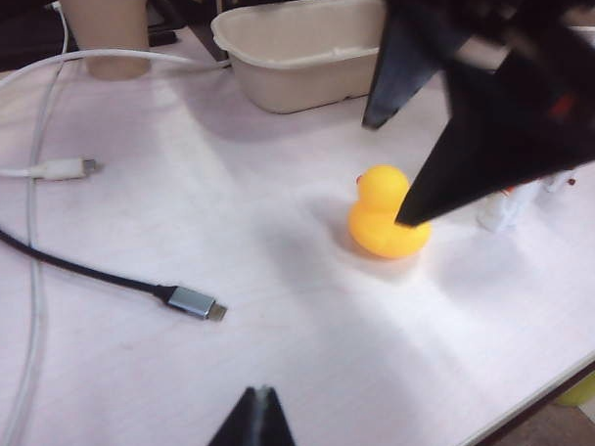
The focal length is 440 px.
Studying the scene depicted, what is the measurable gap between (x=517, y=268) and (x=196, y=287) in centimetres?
17.9

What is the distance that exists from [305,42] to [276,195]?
0.643 feet

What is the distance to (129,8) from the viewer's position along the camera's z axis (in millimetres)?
349

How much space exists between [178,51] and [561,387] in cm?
40.2

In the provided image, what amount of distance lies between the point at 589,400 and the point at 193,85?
103.1 centimetres

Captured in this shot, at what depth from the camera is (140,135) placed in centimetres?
32.7

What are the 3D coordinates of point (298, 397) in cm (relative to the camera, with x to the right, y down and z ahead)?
(0.1, 7.6, 19.4)

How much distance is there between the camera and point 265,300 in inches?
9.03

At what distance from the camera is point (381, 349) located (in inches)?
8.36

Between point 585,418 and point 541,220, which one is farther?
point 585,418

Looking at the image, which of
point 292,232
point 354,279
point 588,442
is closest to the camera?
point 354,279

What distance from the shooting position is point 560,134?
0.130 m

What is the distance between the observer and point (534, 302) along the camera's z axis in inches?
9.26

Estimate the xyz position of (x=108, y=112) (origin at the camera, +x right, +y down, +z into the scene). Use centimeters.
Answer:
(-14.5, -8.4, 34.6)

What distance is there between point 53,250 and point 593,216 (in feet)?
1.076

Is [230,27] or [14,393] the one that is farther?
[230,27]

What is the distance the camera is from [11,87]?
1.199ft

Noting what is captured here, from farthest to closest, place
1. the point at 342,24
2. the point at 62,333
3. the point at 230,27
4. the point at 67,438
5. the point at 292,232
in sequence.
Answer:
the point at 342,24 > the point at 230,27 > the point at 292,232 > the point at 62,333 > the point at 67,438

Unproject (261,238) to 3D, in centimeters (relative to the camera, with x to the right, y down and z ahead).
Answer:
(-2.1, 0.9, 26.0)

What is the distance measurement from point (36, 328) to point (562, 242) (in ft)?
0.954

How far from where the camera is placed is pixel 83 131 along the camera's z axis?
12.89 inches

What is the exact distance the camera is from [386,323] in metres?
0.223

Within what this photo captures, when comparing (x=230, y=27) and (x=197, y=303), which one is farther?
(x=230, y=27)
